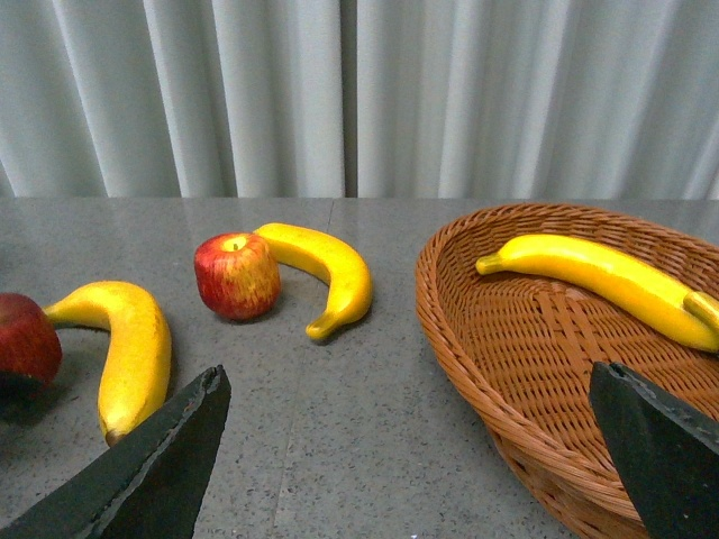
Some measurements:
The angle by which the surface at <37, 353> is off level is 74 degrees.
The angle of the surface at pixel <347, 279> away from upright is 76 degrees.
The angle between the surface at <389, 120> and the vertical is 1 degree.
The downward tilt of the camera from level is 29 degrees.
